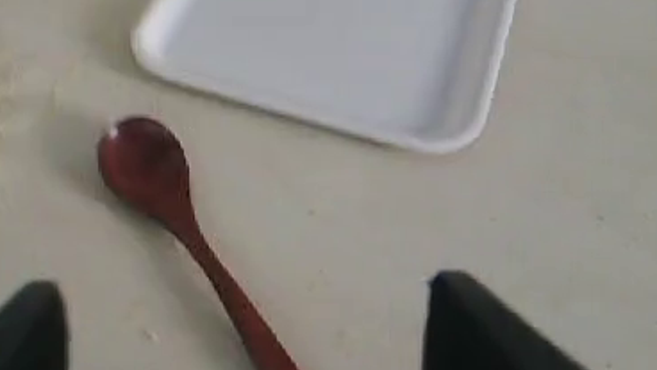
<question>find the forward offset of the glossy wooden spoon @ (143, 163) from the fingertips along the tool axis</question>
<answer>Depth-wise, along the approach, the glossy wooden spoon lies in front of the fingers by 28.8cm.</answer>
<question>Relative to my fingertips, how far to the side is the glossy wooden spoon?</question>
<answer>With respect to the gripper tips, the lateral displacement of the glossy wooden spoon is 4.5cm to the left.</answer>
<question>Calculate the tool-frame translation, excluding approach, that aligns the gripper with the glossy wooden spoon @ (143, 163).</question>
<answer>To line the gripper up with the glossy wooden spoon @ (143, 163) in its own frame, it should move 4.5cm to the left and 10.4cm down.</answer>
